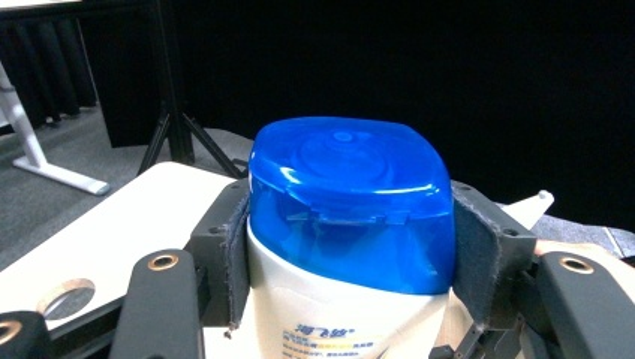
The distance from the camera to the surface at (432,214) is 7 centimetres.
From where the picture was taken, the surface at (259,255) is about 8 centimetres away.
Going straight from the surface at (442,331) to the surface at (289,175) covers 29 centimetres.
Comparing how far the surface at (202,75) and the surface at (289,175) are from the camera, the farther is the surface at (202,75).
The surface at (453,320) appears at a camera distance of 30 centimetres.
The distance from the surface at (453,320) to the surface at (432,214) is 27 centimetres.
